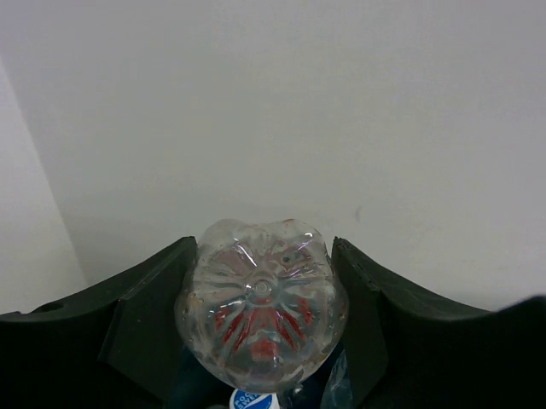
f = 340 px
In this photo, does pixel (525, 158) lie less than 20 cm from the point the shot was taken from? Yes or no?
No

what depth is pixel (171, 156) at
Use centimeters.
36.4 cm

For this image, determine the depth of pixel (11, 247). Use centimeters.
30.6 cm

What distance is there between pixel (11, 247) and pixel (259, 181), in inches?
9.9 in

